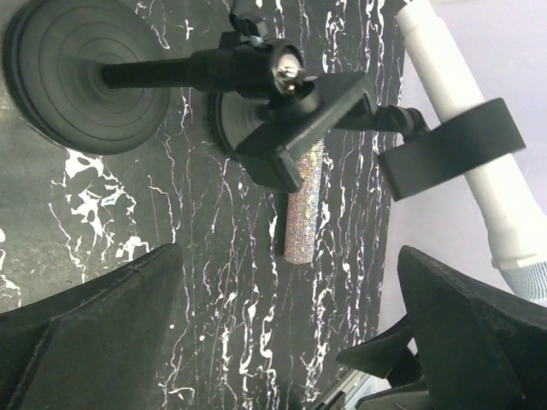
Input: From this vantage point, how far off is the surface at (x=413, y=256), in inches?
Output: 5.0 inches
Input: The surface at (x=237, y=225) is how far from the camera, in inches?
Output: 16.7 inches
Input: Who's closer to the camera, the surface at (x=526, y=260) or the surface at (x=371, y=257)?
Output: The surface at (x=526, y=260)
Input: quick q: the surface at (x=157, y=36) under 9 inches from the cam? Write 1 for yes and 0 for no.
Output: 0
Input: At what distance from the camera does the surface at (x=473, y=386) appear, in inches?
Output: 3.3 inches
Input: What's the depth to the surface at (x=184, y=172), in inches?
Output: 14.0 inches
